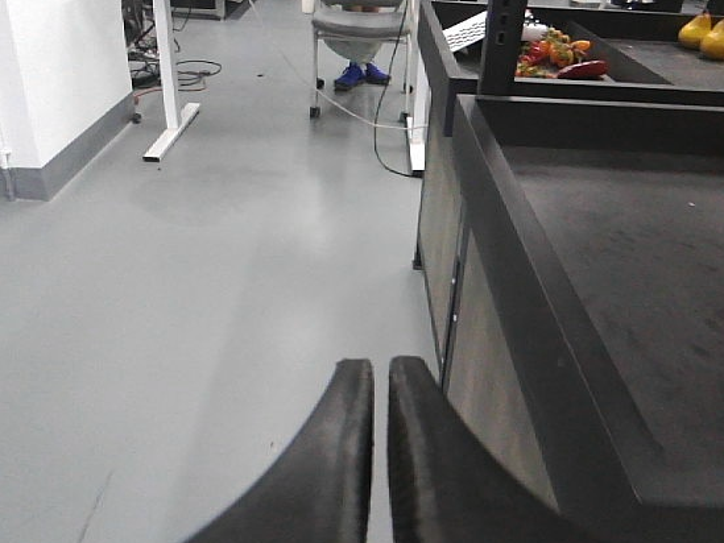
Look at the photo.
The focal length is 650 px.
- depth of the spot at pixel [240, 523]: 0.07m
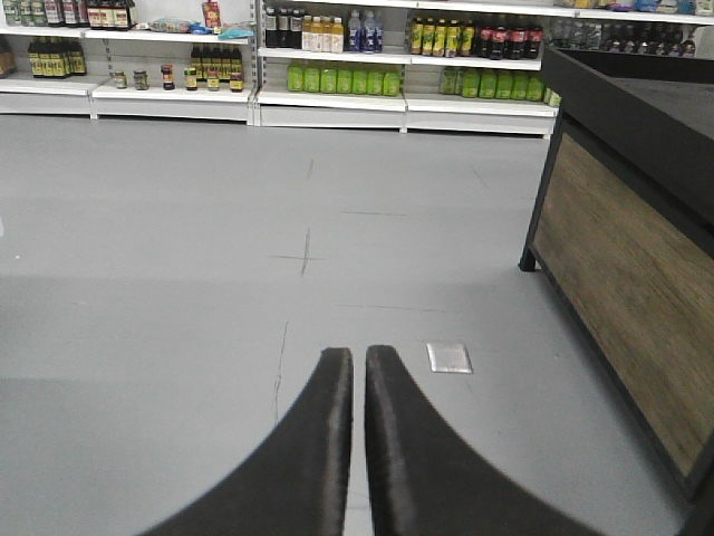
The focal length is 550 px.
- depth of the spot at pixel [650, 475]: 1.26m
